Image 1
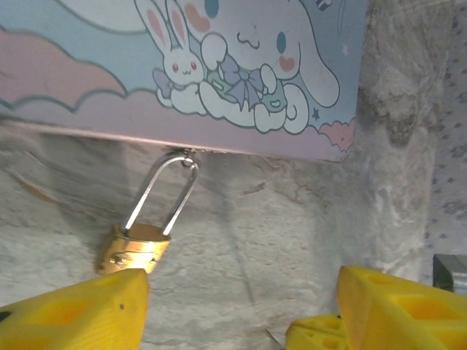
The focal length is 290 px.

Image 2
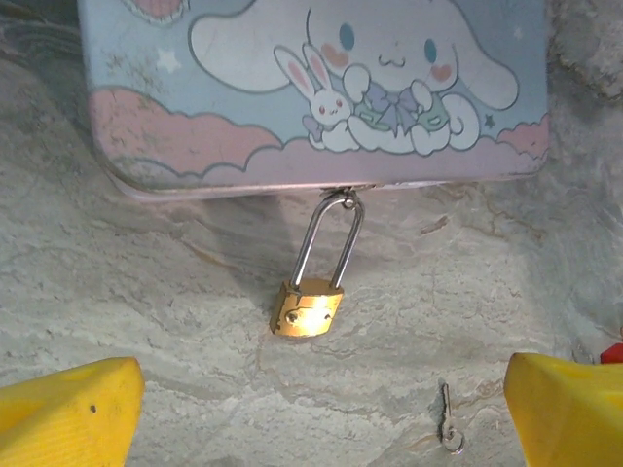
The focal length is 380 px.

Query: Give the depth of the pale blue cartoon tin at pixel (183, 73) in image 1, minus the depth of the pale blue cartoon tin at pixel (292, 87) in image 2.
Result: -24 millimetres.
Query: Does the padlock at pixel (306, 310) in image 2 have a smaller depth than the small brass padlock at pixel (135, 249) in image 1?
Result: No.
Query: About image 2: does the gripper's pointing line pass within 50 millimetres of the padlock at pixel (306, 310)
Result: Yes.
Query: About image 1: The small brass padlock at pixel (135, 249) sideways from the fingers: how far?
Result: Left: 50 millimetres.
